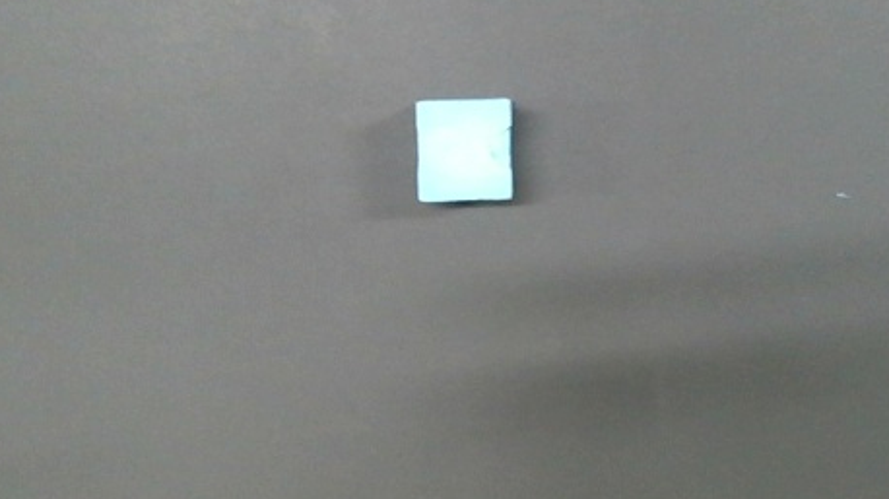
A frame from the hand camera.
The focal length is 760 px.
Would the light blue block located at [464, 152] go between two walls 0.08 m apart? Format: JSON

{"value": true}

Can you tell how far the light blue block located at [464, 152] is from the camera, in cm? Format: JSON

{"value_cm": 47.4}

